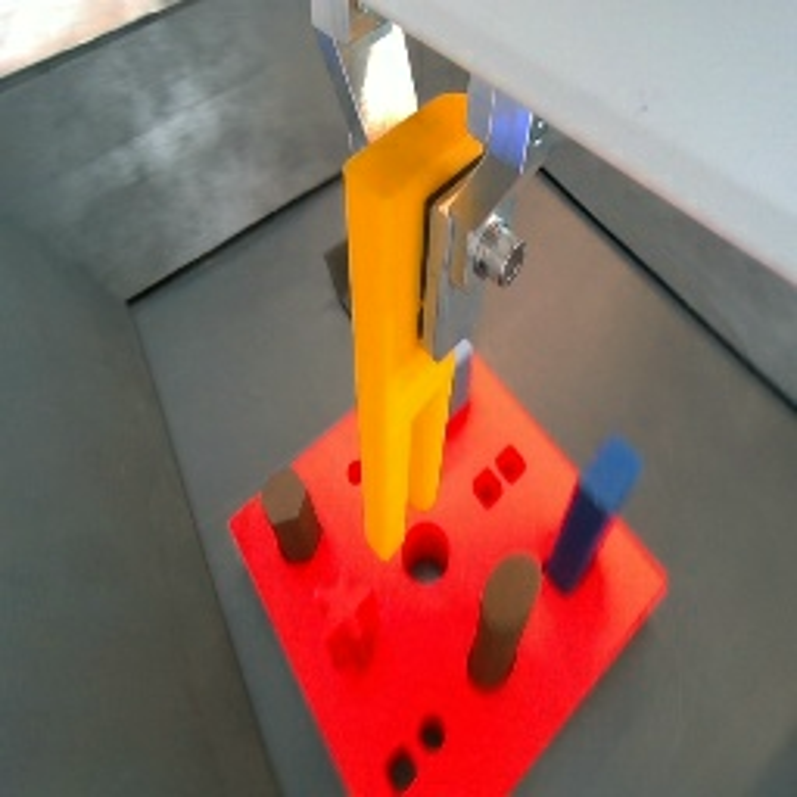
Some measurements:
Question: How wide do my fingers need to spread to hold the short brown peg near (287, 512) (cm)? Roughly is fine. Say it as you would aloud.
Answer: three centimetres

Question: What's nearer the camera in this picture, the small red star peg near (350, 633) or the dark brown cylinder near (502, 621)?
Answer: the dark brown cylinder

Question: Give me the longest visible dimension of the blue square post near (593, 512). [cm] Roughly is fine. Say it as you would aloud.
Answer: ten centimetres

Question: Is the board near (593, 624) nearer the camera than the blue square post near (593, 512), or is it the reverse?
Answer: the blue square post

